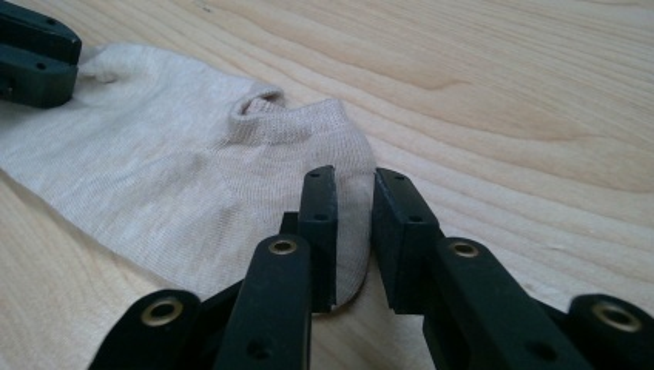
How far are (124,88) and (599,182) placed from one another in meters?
0.187

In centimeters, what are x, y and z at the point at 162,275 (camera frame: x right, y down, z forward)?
(-4.4, 2.4, 8.9)

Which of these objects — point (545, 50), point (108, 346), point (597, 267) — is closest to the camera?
point (108, 346)

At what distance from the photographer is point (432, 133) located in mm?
129

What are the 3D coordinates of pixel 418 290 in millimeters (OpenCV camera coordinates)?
(21, 24, 75)

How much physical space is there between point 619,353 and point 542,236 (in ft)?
0.209

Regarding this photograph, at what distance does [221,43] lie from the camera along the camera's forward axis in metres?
0.165

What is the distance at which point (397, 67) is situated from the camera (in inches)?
5.88

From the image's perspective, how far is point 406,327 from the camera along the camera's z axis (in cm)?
9.5

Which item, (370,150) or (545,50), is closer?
(370,150)

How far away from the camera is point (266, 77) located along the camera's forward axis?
0.494 feet

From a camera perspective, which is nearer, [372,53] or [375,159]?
[375,159]

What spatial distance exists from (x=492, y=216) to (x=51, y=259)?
14.7cm

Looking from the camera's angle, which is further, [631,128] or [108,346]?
[631,128]

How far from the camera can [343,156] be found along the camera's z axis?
10.5cm

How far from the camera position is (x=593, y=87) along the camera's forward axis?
0.451 ft

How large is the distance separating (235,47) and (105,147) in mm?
79

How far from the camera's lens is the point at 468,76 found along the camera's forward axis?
0.473ft

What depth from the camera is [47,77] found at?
13.1 cm

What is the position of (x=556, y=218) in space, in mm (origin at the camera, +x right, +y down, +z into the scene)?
(75, 11, 109)

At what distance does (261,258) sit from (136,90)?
115mm

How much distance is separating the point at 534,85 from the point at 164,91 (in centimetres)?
15.3

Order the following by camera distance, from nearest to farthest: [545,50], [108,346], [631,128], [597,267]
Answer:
[108,346]
[597,267]
[631,128]
[545,50]
